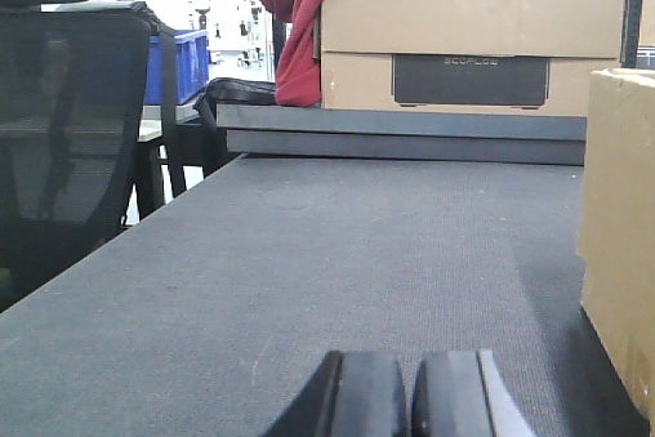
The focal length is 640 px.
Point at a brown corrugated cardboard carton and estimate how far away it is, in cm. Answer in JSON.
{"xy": [417, 38], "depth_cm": 96.2}
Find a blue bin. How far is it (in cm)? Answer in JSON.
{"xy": [190, 43], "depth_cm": 152.8}
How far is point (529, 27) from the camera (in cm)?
95.6
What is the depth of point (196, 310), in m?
0.498
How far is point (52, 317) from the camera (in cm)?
48.3
